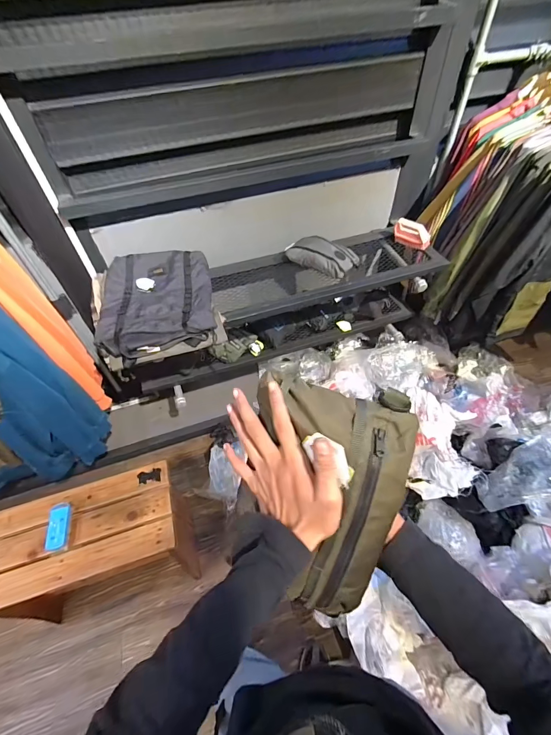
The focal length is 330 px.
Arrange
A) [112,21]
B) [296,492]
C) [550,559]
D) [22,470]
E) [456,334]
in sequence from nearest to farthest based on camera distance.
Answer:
[296,492]
[112,21]
[550,559]
[22,470]
[456,334]

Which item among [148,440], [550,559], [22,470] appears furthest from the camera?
[148,440]

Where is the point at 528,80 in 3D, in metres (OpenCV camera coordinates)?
(0.901, -1.021, 1.180)

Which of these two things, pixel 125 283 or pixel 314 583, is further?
pixel 125 283

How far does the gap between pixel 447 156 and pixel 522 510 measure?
1342mm

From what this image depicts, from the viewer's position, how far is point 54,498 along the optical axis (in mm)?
1029

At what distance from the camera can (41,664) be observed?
1156 mm

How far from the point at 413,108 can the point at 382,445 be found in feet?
4.487

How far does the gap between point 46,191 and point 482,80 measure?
64.18 inches

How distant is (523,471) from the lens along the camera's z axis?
112.4 centimetres

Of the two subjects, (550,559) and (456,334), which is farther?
(456,334)

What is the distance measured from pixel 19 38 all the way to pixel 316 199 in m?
1.017

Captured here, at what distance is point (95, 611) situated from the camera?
1.245 m

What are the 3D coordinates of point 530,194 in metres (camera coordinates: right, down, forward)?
(0.827, -0.560, 1.074)

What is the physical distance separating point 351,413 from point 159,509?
873mm

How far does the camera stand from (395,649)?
3.496 ft

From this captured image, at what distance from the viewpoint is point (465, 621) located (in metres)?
0.334

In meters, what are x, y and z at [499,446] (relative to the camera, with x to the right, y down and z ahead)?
(0.828, 0.293, 1.226)

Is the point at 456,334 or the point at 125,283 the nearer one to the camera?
the point at 125,283

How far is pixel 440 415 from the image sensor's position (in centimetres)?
114.2

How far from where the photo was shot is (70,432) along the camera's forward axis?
1123mm

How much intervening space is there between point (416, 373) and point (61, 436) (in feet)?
4.662

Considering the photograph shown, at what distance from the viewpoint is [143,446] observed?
5.237ft
